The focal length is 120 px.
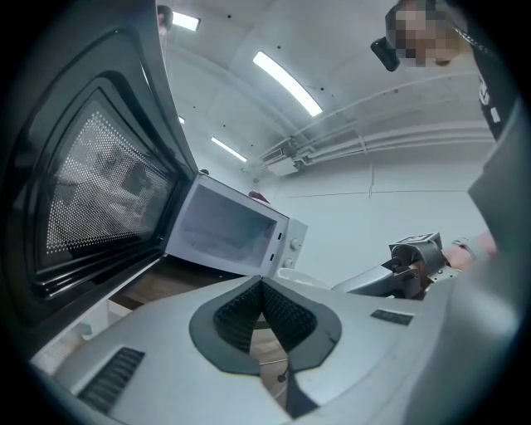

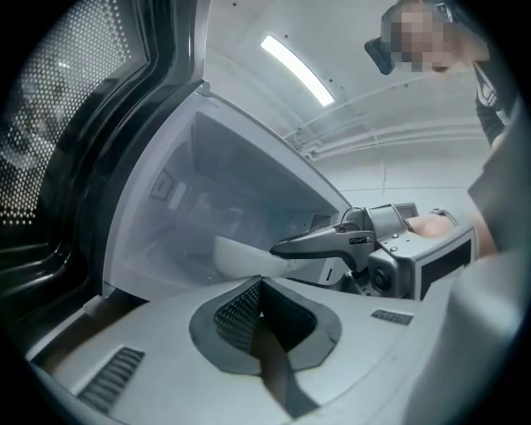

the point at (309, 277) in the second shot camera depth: 0.7 ft
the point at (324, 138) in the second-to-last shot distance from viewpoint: 7.7 ft
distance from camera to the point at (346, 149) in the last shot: 6.3 ft
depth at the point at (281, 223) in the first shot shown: 1.4 ft
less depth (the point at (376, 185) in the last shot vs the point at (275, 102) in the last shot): the point at (376, 185) in the last shot
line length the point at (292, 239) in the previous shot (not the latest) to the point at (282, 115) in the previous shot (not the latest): 9.4 ft
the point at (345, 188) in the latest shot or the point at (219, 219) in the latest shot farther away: the point at (345, 188) in the latest shot
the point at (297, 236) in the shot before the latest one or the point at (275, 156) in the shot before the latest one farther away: the point at (275, 156) in the shot before the latest one
